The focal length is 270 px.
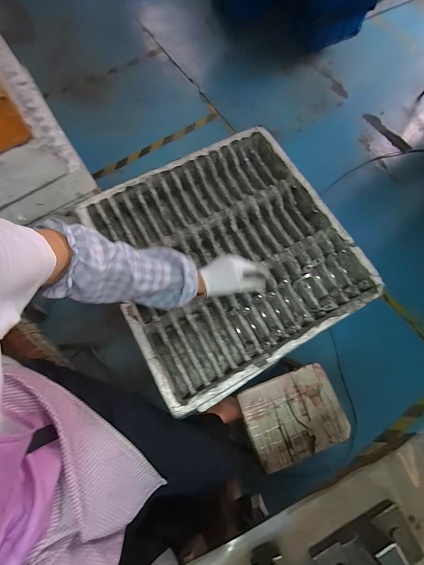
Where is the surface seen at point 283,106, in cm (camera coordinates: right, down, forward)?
(49.0, -121.1, 184.2)

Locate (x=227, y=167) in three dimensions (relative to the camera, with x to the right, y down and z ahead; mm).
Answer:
(42, -313, 727)

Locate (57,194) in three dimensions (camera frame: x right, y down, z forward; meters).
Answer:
(-0.355, -0.202, 0.614)

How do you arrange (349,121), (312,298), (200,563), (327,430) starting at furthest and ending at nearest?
(349,121), (327,430), (312,298), (200,563)

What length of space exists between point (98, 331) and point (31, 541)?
944 millimetres

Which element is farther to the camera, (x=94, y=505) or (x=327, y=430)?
(x=327, y=430)

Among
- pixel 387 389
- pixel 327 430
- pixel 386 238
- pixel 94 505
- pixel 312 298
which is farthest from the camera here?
pixel 386 238

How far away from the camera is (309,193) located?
68.8 cm

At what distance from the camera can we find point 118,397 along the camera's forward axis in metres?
0.554

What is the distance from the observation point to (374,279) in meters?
0.624

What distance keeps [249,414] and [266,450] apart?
0.102 meters

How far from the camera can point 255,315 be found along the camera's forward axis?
0.610 meters

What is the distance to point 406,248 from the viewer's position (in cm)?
133.9

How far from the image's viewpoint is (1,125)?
43.5 cm

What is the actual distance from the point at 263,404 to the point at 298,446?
0.140 metres

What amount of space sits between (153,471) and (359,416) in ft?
3.232

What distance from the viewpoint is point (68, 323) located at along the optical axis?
1.232 meters

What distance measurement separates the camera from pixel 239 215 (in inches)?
26.97

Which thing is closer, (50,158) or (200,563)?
(200,563)

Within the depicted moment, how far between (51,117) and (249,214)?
1.702ft

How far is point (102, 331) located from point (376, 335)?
1325mm

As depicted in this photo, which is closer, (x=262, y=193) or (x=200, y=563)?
(x=200, y=563)

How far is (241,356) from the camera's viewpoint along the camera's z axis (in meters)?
0.621
